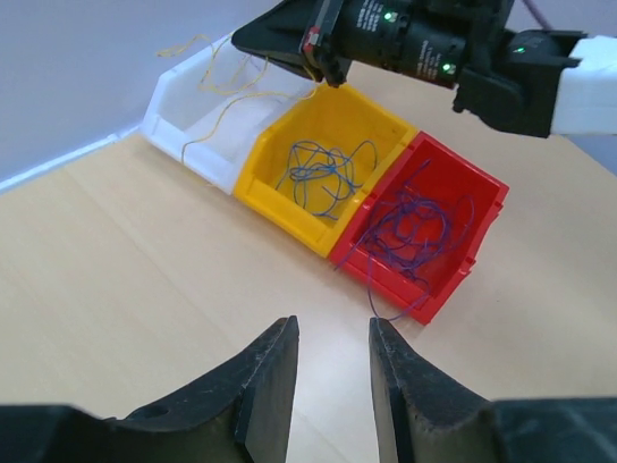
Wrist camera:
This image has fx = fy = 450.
Input: If we cropped this photo down to only its left half, would the part of the white bin near (184, 111) still be in it?
Output: Yes.
Input: After mirroring the image top-to-bottom, is the white bin near (184, 111) on the right or left side?
Output: Left.
